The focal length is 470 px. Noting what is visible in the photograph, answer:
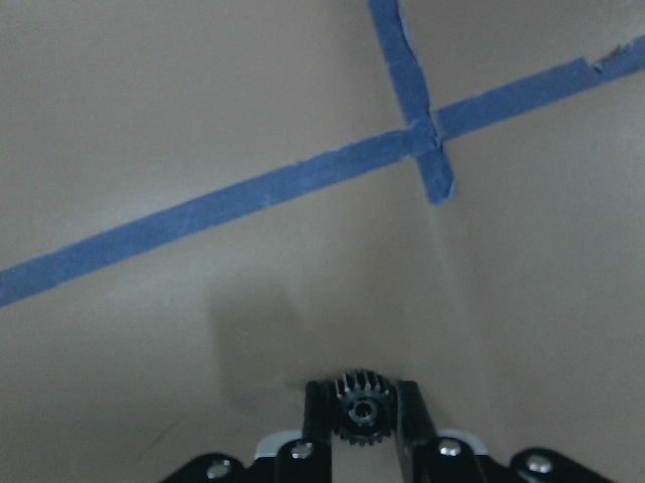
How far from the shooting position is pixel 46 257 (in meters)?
0.142

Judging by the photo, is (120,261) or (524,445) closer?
(120,261)

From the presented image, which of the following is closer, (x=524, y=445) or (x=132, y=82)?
(x=132, y=82)

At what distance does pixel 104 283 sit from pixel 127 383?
3.4cm

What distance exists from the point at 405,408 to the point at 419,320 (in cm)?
2.9

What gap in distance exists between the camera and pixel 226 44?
13.6cm

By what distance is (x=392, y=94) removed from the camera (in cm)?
14.2

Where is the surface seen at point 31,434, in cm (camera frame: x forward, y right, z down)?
(15.0, -9.5, 6.2)

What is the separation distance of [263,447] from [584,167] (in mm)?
139

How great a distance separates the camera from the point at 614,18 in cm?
14.3

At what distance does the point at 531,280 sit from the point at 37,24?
169 millimetres

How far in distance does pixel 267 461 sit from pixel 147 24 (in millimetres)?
122

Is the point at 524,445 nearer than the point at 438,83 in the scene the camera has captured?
No

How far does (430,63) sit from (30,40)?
11.6 centimetres

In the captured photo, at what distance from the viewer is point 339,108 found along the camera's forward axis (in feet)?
0.464

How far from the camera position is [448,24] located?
140 millimetres

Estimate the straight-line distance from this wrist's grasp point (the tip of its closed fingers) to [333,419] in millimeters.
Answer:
19

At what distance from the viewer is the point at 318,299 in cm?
15.0

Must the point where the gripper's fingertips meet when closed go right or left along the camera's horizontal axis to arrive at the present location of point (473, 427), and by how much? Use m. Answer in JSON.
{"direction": "right", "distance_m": 0.039}

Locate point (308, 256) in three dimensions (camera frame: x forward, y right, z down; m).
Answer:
(0.148, -0.005, 0.004)

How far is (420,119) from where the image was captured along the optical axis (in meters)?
0.144

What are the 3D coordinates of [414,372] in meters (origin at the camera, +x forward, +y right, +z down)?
(0.157, 0.030, 0.043)

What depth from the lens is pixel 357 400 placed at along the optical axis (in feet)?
0.478

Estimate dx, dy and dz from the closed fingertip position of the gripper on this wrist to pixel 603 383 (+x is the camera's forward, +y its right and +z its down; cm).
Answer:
(0.3, 8.5, -0.8)
